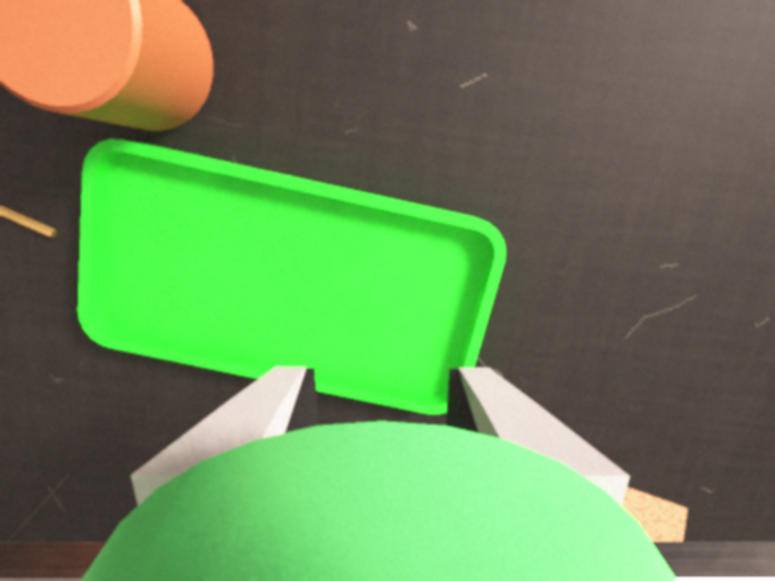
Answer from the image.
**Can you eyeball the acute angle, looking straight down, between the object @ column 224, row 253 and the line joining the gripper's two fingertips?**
Around 12°

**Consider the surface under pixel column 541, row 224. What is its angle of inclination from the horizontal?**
Around 0°

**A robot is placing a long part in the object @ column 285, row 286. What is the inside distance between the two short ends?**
Around 14 centimeters

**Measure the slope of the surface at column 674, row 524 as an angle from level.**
Around 28°

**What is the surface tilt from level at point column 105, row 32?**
Around 0°

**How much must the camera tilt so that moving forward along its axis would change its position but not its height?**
Around 75°

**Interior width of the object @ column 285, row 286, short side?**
Around 7 centimeters

